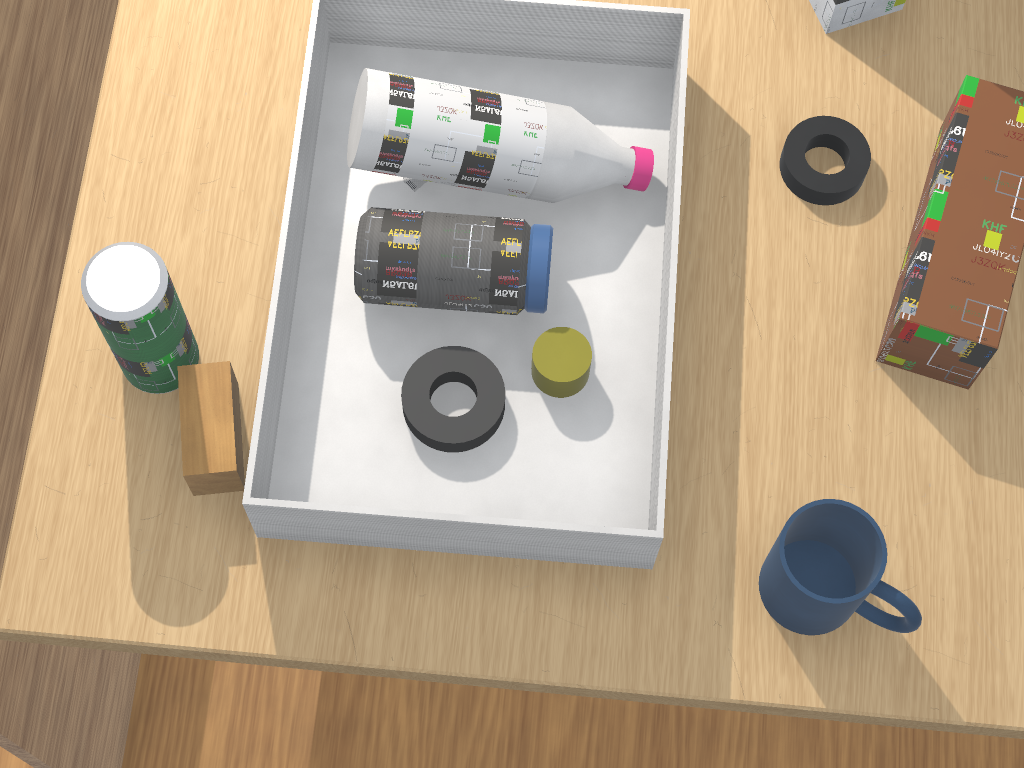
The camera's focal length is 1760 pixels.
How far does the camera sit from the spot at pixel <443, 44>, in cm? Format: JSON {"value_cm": 127}
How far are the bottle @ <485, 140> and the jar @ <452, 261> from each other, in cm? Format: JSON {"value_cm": 9}
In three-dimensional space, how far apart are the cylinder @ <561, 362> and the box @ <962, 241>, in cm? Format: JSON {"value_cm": 27}
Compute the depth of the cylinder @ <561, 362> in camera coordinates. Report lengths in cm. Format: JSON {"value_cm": 116}
